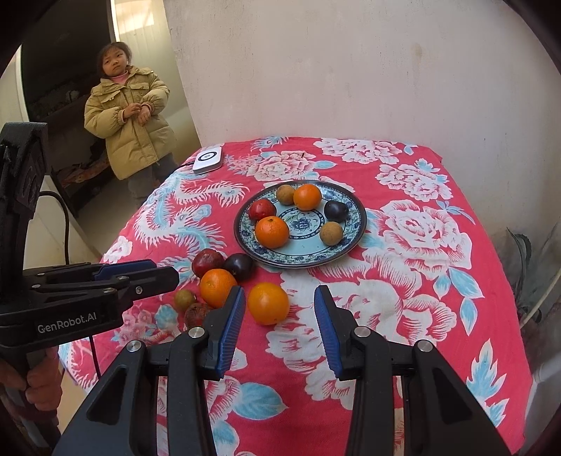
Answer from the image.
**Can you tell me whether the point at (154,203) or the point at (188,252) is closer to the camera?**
point at (188,252)

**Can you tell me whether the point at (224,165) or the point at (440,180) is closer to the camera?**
point at (440,180)

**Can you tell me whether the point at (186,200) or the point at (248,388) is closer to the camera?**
point at (248,388)

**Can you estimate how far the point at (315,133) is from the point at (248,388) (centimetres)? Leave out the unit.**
45.7

